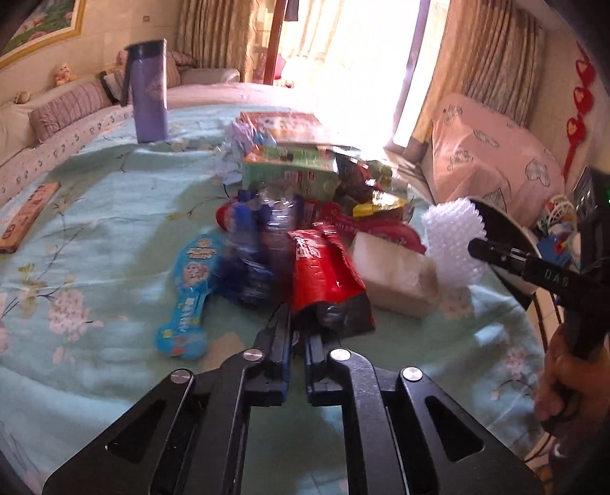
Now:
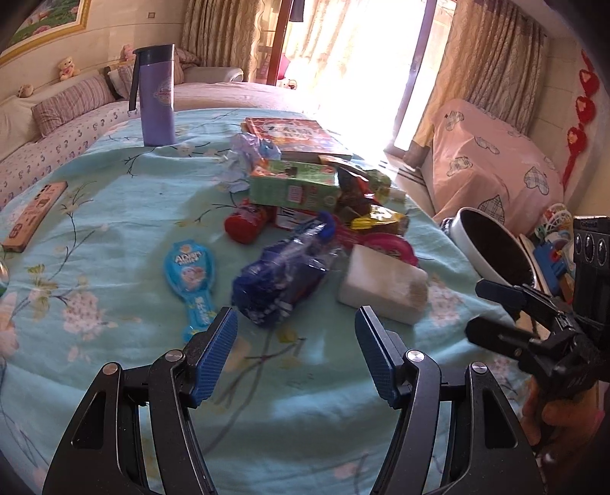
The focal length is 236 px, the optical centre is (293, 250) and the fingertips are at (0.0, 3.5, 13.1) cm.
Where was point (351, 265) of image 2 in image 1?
[355, 254]
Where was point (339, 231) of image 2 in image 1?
[340, 219]
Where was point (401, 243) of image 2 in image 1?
[406, 230]
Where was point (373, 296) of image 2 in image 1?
[379, 287]
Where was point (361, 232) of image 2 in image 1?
[363, 219]
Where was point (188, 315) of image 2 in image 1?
[174, 312]
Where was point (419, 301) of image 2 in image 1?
[429, 292]
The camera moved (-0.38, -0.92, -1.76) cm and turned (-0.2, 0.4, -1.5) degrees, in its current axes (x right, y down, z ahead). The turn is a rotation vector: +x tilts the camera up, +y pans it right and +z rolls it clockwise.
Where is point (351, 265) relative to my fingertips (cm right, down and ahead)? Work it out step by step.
In image 1: (355, 254)
Lens distortion: too large to triangulate
Depth by eye ≈ 19.0 cm
Right of the camera ≈ 4.8 cm
Down from the camera ≈ 1.3 cm
Offset = (right, down, depth) − fingertips = (4.8, 1.3, 19.0) − (0.0, 3.5, 13.1) = (4.8, -2.2, 5.9) cm
Between the fingers? no
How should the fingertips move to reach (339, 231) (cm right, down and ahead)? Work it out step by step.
In image 1: (340, 219)
Lens distortion: small
Without the rotation = (340, 219) rotated by (0.2, -0.4, 1.5) degrees = (339, 219)
Disparity in y = 219 − 231 = -12 px
Pixels from centre = 219 − 250 = -31 px
Depth = (focal length × move down − pixels from centre × move ahead) ÷ disparity = (236 × (-0.92) − (-31) × (-1.76)) ÷ (-12) = (-217.12 − 54.56) ÷ (-12) = -271.68 ÷ (-12) = 22.6 cm
Right of the camera = (x − centre x) × depth ÷ focal length = (339 − 293) × 22.6 ÷ 236 = 4.4 cm
Down from the camera = (y − centre y) × depth ÷ focal length = (231 − 250) × 22.6 ÷ 236 = -1.8 cm
Offset = (right, down, depth) − fingertips = (4.4, -1.8, 22.6) − (0.0, 3.5, 13.1) = (4.4, -5.3, 9.5) cm
Between the fingers? no
